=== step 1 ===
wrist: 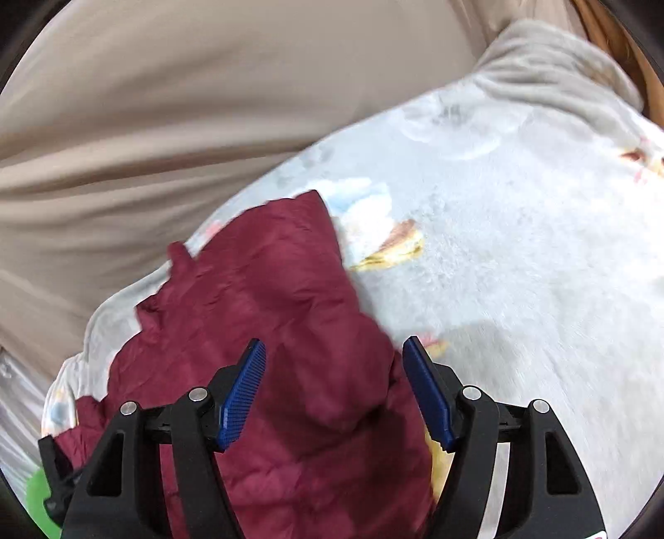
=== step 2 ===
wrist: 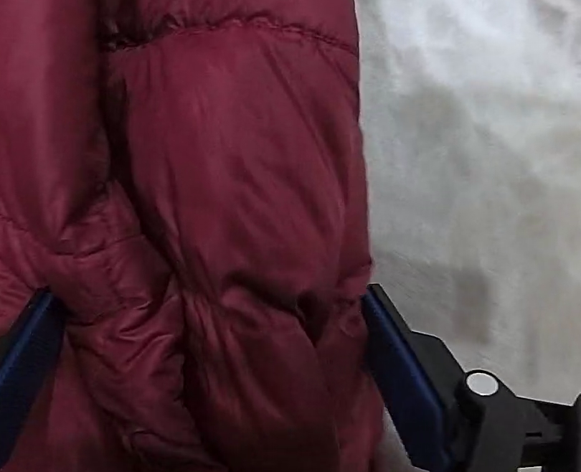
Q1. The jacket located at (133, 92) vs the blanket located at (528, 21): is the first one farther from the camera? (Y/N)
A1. N

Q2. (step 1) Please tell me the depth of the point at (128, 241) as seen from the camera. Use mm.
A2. 317 mm

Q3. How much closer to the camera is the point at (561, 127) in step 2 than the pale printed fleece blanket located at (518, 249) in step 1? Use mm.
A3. 33 mm

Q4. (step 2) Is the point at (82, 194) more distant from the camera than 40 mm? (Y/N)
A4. Y

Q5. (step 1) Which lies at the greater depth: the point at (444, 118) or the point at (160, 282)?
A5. The point at (160, 282)

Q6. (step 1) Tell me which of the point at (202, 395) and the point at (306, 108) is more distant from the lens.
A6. The point at (306, 108)

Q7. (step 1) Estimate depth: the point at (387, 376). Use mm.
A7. 145 mm

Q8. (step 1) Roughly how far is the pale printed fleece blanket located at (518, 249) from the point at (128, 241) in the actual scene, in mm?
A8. 495 mm

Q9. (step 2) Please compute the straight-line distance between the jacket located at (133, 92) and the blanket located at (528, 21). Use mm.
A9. 124 mm

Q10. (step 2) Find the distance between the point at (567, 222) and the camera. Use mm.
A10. 113 mm

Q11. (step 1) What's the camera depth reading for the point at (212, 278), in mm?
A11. 258 mm

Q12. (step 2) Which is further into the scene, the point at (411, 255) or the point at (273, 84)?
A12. The point at (411, 255)

